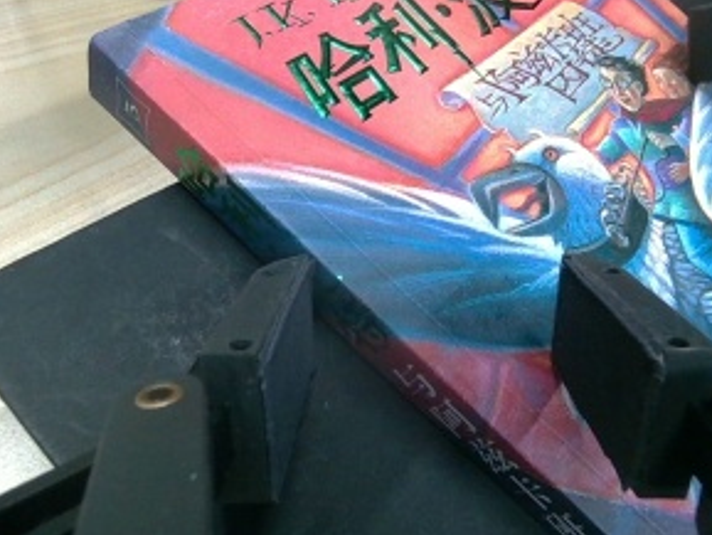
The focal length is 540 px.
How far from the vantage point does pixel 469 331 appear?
9.2 cm

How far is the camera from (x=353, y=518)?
98mm

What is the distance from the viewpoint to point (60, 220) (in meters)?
0.150

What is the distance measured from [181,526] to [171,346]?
0.203 feet

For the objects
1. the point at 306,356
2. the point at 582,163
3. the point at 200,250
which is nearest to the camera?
the point at 306,356

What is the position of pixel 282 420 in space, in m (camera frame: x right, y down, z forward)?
(-0.010, 0.021, 0.075)

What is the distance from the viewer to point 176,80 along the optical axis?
0.101 meters

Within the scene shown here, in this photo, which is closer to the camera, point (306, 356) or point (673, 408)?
point (673, 408)

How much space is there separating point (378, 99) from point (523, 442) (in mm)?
73

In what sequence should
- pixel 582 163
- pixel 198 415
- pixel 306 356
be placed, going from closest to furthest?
1. pixel 198 415
2. pixel 306 356
3. pixel 582 163

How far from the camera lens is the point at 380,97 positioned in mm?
114

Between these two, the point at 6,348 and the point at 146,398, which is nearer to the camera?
the point at 146,398

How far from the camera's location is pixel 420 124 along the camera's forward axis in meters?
0.117

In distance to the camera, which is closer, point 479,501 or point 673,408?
point 673,408

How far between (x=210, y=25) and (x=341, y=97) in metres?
0.030

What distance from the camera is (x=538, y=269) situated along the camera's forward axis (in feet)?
0.334

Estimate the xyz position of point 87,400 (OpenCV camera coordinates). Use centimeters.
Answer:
(-4.7, 2.3, 9.6)

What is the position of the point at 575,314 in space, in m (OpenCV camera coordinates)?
(0.036, 0.008, 0.085)

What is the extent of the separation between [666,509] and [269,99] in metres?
0.100

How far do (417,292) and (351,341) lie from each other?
0.015 metres

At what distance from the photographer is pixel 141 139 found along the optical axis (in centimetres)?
10.7

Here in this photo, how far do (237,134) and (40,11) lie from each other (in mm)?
132

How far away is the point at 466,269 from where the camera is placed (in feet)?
0.321
